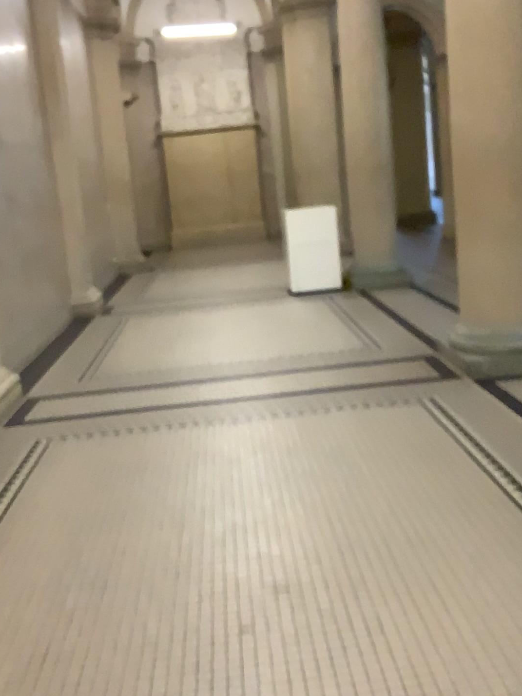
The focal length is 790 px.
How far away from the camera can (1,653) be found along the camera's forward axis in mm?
2573

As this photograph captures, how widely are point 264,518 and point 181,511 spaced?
0.40 metres

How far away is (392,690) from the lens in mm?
2245

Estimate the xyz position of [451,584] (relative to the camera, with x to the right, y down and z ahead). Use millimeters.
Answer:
(641, 795, 2750)

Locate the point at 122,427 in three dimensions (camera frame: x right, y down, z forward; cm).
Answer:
(-84, 48, 481)

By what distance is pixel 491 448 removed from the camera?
3942 millimetres

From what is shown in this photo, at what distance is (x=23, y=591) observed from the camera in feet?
9.69

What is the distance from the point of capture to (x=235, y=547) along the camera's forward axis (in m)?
3.16

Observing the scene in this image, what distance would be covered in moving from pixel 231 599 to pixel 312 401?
230cm

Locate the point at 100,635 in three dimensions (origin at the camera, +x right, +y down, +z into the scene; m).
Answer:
(-0.52, 0.94, 2.63)

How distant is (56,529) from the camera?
3.45 m

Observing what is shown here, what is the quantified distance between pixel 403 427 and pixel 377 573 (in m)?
1.60

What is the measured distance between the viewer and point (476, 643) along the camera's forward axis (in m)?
2.43

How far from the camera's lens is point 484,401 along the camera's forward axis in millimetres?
4694

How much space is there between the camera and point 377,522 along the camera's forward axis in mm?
3267
